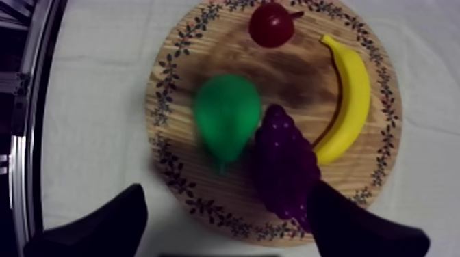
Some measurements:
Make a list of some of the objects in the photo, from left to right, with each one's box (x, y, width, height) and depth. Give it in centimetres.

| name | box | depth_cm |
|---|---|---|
| round wooden plate | [146, 0, 256, 247] | 28.6 |
| green pear | [193, 75, 68, 98] | 22.6 |
| red cherry | [249, 2, 54, 46] | 24.6 |
| purple grape bunch | [253, 105, 68, 127] | 23.8 |
| yellow banana | [314, 35, 56, 130] | 25.9 |

